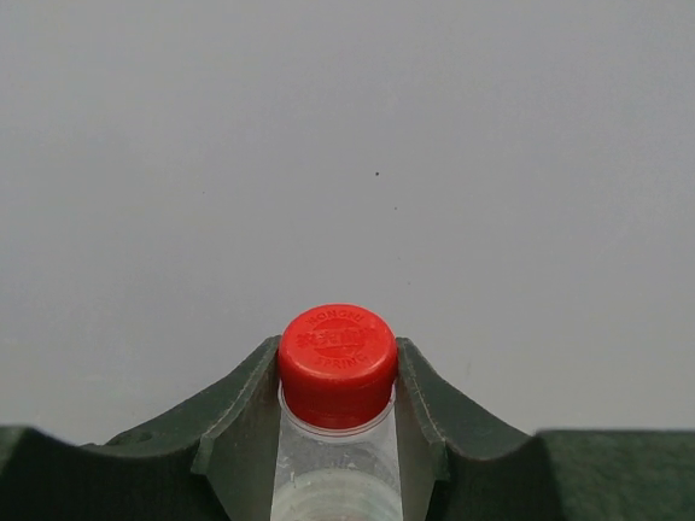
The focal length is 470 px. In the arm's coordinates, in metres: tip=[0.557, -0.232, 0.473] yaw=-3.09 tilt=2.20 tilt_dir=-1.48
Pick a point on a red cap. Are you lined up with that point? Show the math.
Red cap: pixel (337, 362)
Spot straight below the gripper: (339, 349)
Error right in the picture ≈ 0.000 m
Error up in the picture ≈ -0.018 m
Picture right, in the arm's axes = (cos(yaw), sin(yaw)) = (cos(-3.09), sin(-3.09)) = (-0.999, -0.052)
Picture up, in the arm's axes = (-sin(yaw), cos(yaw)) = (0.052, -0.999)
Move = error right · picture right + error up · picture up = 0.000 · (-0.999, -0.052) + (-0.018) · (0.052, -0.999) = (-0.001, 0.018) m
Target = tip + move = (0.557, -0.232) + (-0.001, 0.018) = (0.556, -0.214) m
Length of the move = √((-0.001)² + 0.018²) = 0.018 m
Lined up (within 0.02 m)? 0.018 < 0.02, so yes
